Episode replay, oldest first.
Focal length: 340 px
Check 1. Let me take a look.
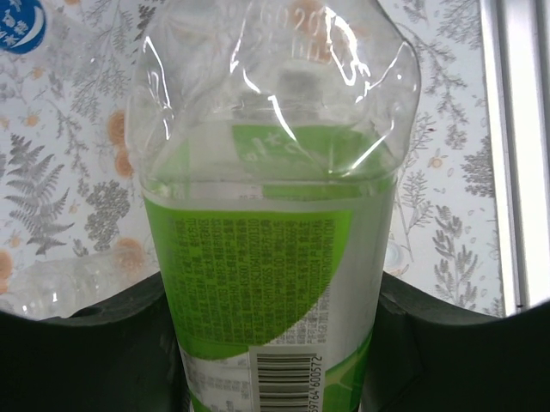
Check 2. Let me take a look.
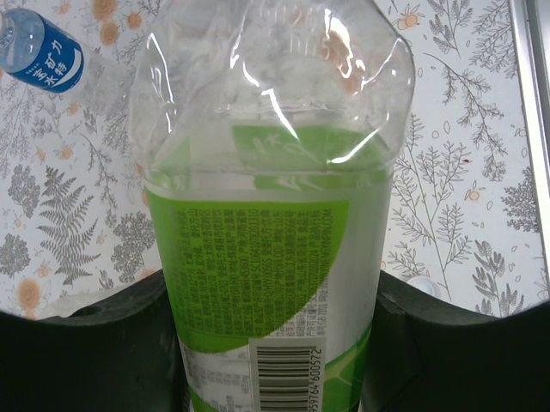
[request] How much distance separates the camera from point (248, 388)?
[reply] 0.079 meters.
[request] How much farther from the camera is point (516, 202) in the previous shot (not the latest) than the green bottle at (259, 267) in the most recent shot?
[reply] 0.226 meters.
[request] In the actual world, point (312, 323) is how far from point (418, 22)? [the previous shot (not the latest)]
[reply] 0.329 meters.
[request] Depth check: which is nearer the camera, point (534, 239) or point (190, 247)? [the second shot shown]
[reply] Point (190, 247).
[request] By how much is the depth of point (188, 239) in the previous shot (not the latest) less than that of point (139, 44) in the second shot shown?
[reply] 0.337 meters.
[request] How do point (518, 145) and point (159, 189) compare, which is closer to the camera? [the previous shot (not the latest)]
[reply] Point (159, 189).
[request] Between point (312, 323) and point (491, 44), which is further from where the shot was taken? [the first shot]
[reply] Point (491, 44).
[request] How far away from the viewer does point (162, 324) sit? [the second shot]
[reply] 0.085 meters.
